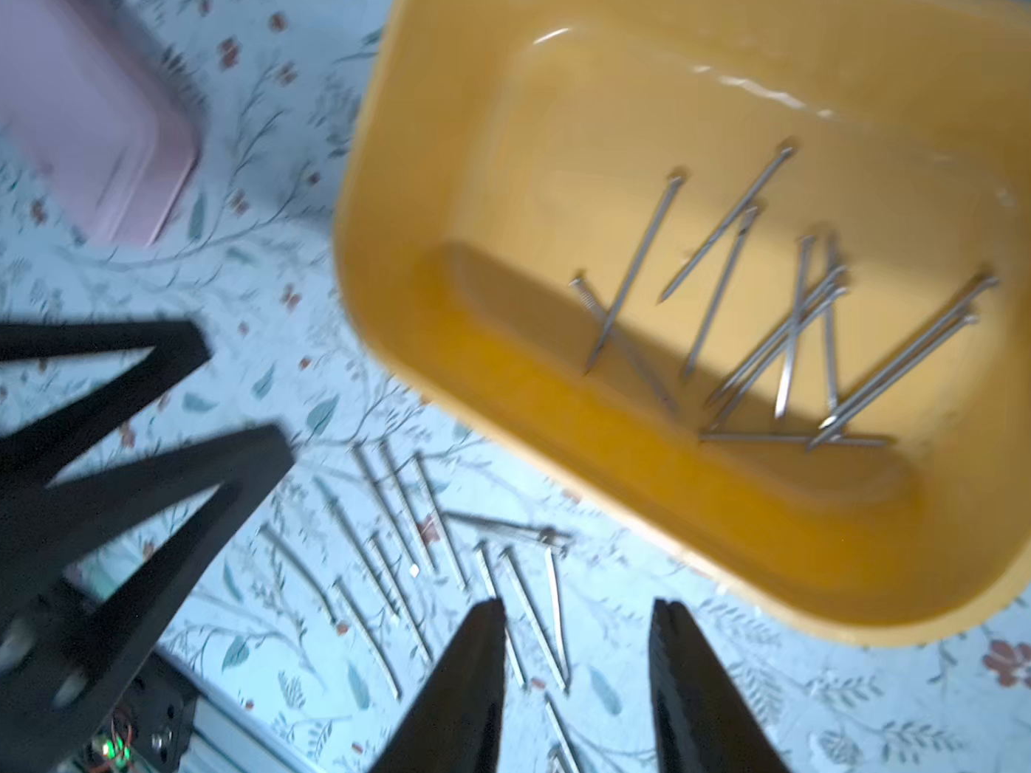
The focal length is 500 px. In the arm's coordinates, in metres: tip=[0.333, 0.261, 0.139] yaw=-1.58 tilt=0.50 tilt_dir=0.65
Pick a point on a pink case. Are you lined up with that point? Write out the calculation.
Pink case: pixel (79, 105)
Going straight down, the gripper lands at: (672, 462)
Error right in the picture ≈ -0.349 m
Error up in the picture ≈ 0.164 m
Picture right, in the arm's axes = (cos(yaw), sin(yaw)) = (cos(-1.58), sin(-1.58)) = (-0.009, -1.000)
Picture up, in the arm's axes = (-sin(yaw), cos(yaw)) = (1.000, -0.009)
Move = error right × picture right + error up × picture up = -0.349 × (-0.009, -1.000) + 0.164 × (1.000, -0.009) = (0.167, 0.348) m
Target = tip + move = (0.333, 0.261) + (0.167, 0.348) = (0.500, 0.609) m
Length of the move = √(0.167² + 0.348²) = 0.386 m
Lined up (within 0.02 m)? 0.386 ≥ 0.02, so no
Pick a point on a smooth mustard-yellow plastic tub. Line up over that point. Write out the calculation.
Smooth mustard-yellow plastic tub: pixel (605, 46)
Going straight down, the gripper lands at: (672, 462)
Error right in the picture ≈ -0.034 m
Error up in the picture ≈ 0.162 m
Picture right, in the arm's axes = (cos(yaw), sin(yaw)) = (cos(-1.58), sin(-1.58)) = (-0.009, -1.000)
Picture up, in the arm's axes = (-sin(yaw), cos(yaw)) = (1.000, -0.009)
Move = error right × picture right + error up × picture up = -0.034 × (-0.009, -1.000) + 0.162 × (1.000, -0.009) = (0.162, 0.033) m
Target = tip + move = (0.333, 0.261) + (0.162, 0.033) = (0.495, 0.294) m
Length of the move = √(0.162² + 0.033²) = 0.165 m
Lined up before the move (within 0.02 m)? 0.165 ≥ 0.02, so no
